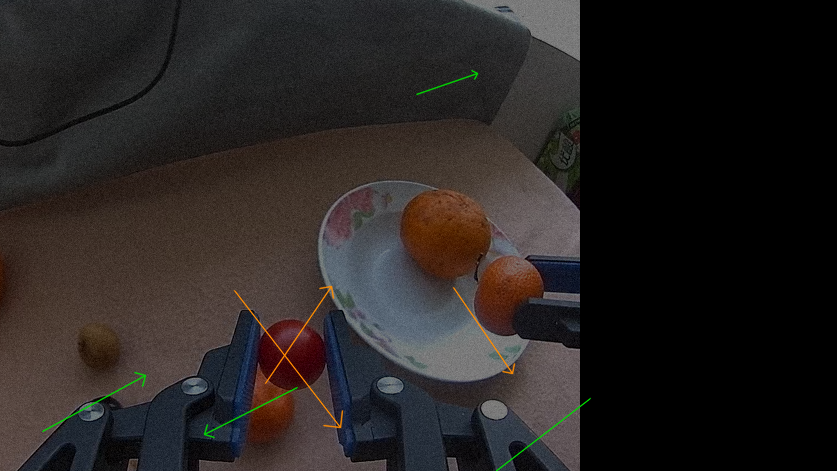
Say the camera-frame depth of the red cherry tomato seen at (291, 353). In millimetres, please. 108 mm
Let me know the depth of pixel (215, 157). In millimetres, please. 304 mm
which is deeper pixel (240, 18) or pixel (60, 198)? pixel (60, 198)
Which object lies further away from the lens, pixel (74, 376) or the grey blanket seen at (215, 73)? the grey blanket seen at (215, 73)
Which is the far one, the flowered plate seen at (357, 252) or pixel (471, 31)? pixel (471, 31)
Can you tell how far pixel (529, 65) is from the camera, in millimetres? 422 mm
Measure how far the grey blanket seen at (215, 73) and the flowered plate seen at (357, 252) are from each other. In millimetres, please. 171 mm
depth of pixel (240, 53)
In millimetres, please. 230 mm
